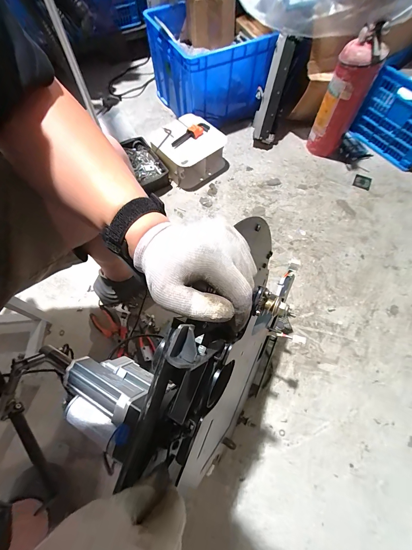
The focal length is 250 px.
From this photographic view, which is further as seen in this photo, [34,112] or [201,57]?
[201,57]

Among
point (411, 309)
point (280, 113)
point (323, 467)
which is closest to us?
point (323, 467)

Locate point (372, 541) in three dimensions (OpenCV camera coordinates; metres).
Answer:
(0.367, 0.589, 0.562)

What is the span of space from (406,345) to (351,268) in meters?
0.28

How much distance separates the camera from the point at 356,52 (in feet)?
2.63

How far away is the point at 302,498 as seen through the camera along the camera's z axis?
0.60m

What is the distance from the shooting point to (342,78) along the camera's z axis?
85.3cm

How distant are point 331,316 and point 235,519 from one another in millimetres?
576

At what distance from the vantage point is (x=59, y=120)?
10.63 inches

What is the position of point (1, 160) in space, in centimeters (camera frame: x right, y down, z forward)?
(-25.8, -14.5, 32.2)

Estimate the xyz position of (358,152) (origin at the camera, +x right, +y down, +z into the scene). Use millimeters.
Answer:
(675, -540, 1122)

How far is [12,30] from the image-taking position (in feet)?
0.74

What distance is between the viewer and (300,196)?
1016mm

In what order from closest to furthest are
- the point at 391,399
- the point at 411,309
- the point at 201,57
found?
1. the point at 391,399
2. the point at 411,309
3. the point at 201,57

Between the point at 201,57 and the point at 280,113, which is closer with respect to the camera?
the point at 201,57

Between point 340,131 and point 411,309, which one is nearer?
point 411,309

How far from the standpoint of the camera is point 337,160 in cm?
109.6

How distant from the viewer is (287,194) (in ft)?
3.32

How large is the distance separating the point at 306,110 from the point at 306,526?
1.38 metres

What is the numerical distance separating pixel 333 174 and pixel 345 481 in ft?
3.39

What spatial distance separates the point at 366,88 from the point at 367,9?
0.871ft

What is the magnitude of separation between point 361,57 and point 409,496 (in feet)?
4.03

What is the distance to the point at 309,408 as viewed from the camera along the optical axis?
0.68m
